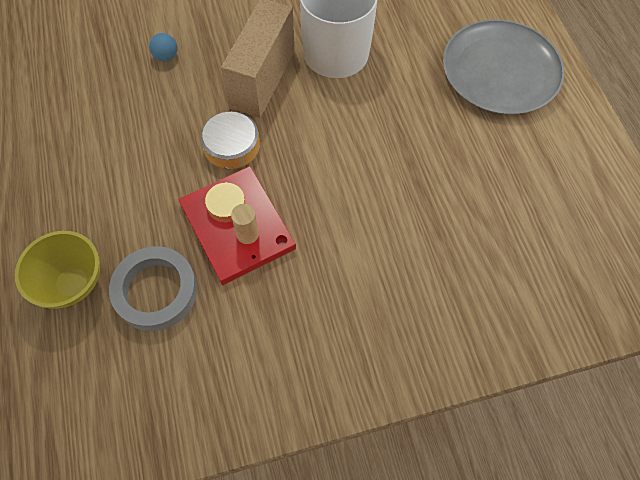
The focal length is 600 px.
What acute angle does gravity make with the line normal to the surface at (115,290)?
0°.

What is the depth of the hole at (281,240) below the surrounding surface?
1.1cm.

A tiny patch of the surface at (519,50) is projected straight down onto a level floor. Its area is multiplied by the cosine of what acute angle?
0°.

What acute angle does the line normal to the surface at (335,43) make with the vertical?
89°.

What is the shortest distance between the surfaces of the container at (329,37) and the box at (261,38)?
1.1cm.

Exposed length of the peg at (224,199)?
1.7cm.

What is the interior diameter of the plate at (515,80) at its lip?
18.5cm.

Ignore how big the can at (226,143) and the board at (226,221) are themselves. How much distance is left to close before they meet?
1.2cm.

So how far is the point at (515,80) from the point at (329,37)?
31.2cm.

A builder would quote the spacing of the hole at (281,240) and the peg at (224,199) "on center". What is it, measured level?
9.6cm.

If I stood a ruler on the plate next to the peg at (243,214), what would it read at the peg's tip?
5.9cm.

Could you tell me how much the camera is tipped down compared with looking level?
65°.

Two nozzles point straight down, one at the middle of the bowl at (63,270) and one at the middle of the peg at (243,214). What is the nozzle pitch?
24.5cm.

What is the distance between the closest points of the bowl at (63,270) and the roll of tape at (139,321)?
1.6cm.

